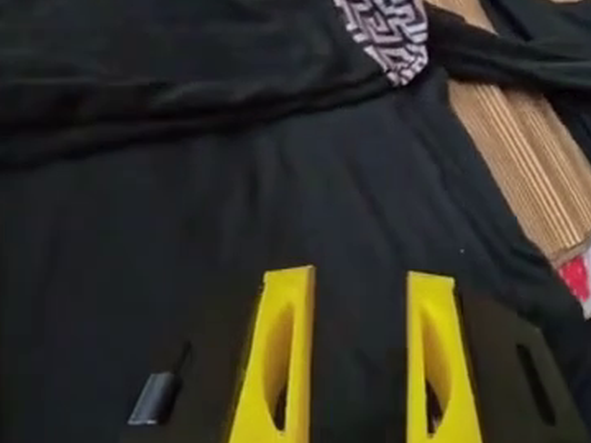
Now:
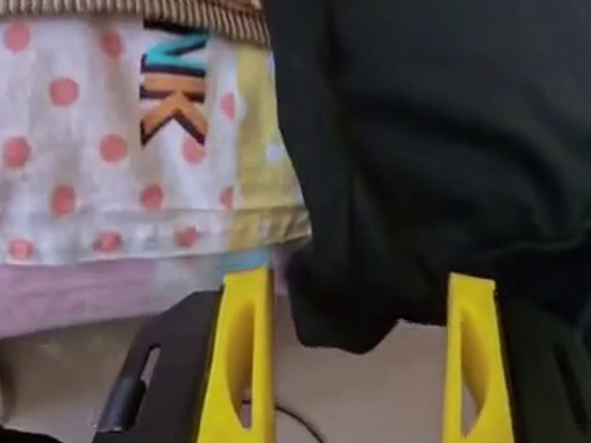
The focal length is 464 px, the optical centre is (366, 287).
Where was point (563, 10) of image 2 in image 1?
[338, 252]
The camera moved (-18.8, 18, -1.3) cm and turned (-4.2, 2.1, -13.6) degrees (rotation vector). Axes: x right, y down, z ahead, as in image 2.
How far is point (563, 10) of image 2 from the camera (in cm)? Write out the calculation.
In image 1: (338, 252)
Lens distortion: too large to triangulate
Depth by eye ≈ 33.1 cm
